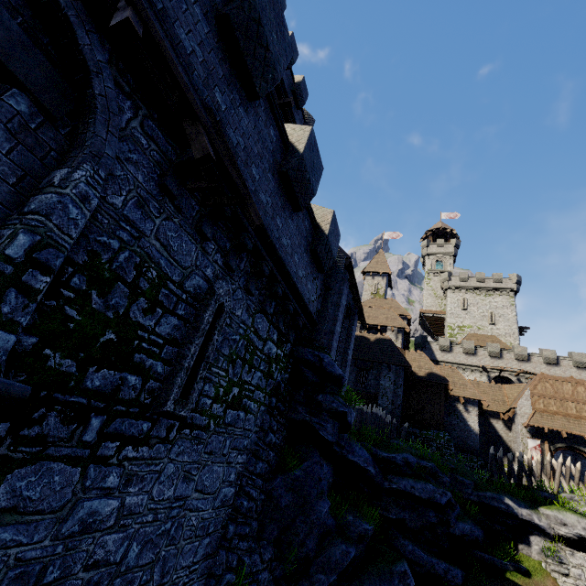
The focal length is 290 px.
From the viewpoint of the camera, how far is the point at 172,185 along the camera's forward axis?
15.0 feet

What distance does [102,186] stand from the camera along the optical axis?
12.0 ft

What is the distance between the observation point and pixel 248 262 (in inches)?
277

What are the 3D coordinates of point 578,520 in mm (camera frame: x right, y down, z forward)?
(13955, 11133, 14336)

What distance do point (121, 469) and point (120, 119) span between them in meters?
4.87

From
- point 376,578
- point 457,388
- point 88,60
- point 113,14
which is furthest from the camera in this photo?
point 457,388

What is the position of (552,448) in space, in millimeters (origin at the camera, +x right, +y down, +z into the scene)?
(19698, 11777, 22234)

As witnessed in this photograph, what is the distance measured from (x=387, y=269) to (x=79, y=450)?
4165 centimetres

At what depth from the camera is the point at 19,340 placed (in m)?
3.05

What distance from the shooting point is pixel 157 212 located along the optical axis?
4.54 metres

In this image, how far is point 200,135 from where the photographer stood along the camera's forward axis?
3479mm

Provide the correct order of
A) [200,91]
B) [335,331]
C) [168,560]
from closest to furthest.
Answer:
[200,91] → [168,560] → [335,331]

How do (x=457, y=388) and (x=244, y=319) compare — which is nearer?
(x=244, y=319)

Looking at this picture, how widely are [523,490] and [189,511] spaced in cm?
2009

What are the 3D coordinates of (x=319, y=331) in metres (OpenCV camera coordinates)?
(0.96, 1.43, 10.78)

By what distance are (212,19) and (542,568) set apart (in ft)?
77.1

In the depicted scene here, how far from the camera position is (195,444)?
18.6ft

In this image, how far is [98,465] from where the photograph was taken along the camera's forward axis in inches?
154

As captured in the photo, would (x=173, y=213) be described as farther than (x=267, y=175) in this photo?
No

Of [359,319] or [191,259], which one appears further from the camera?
[359,319]

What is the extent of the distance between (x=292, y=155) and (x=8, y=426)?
7.15 m

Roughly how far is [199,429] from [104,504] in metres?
1.89

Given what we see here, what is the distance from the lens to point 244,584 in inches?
275
